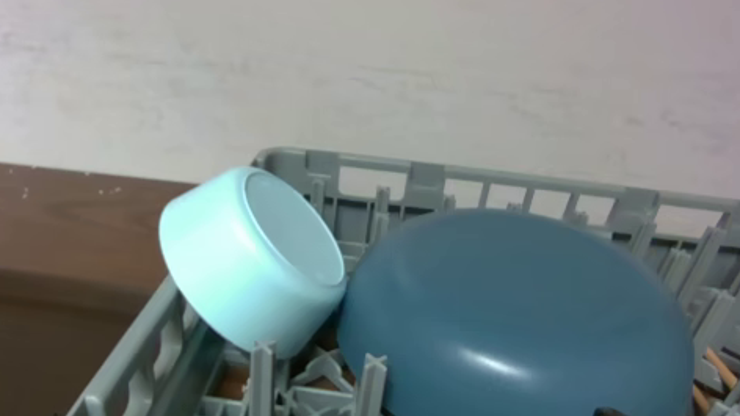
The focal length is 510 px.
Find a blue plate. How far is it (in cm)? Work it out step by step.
Location: (527, 327)
Endpoints: (345, 296), (692, 382)
Size in the image = √((692 - 345)² + (382 - 296)²) = 357 px
Real size ≈ 17.8 cm
Depth = focal length · real size / size in the image = 510 · 17.8 / 357 = 25.4 cm
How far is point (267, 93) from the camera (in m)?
0.569
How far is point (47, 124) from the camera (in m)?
0.609
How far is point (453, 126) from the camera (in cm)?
56.8
